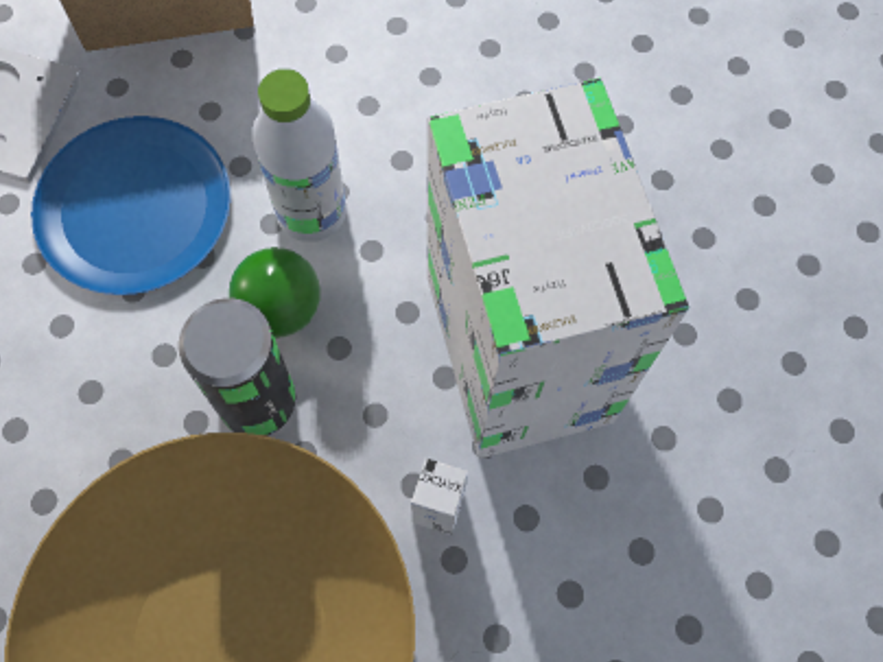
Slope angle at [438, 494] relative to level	0 degrees
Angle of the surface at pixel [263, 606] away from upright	90 degrees
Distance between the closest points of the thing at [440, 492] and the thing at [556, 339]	2.5 cm
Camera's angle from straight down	19 degrees
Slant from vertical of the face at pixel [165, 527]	57 degrees
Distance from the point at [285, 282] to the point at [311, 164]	8.3 cm
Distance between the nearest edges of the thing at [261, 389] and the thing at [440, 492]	10.1 cm
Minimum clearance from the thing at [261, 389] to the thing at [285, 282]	1.1 cm
